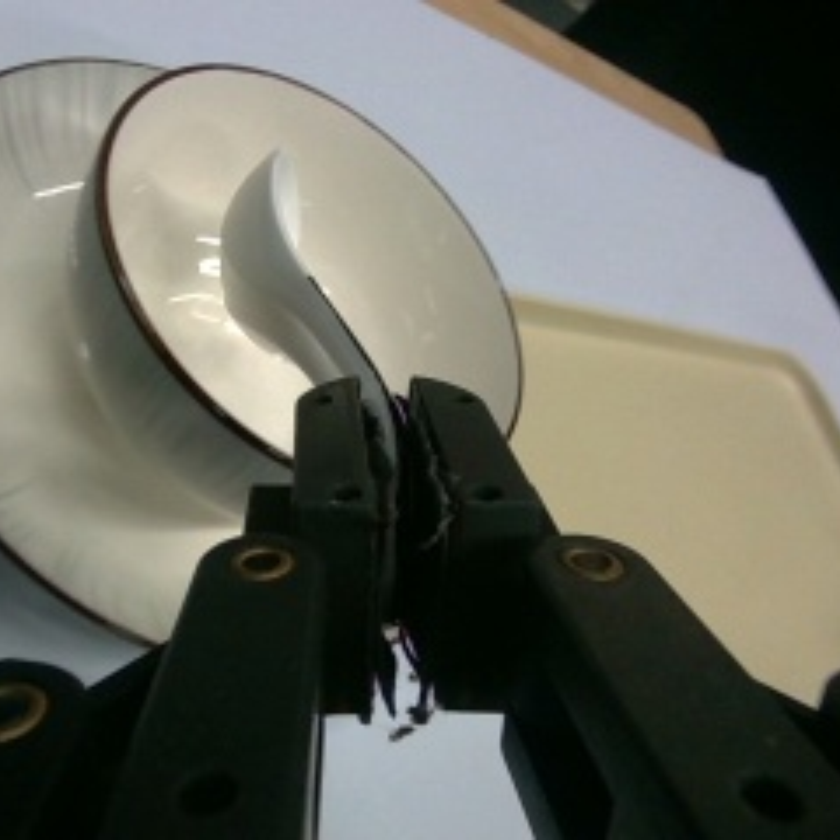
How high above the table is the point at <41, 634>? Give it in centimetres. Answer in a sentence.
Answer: The point at <41, 634> is 0.0 cm above the table.
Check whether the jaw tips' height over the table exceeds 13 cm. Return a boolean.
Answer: false
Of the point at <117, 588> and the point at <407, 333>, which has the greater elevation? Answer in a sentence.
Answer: Of the point at <117, 588> and the point at <407, 333>, the point at <407, 333> is higher.
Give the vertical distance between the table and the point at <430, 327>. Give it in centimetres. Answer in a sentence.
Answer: Measured up from the table, the point at <430, 327> is at 5.6 cm.
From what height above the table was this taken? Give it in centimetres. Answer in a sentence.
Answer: The camera is 17.5 cm above the table.
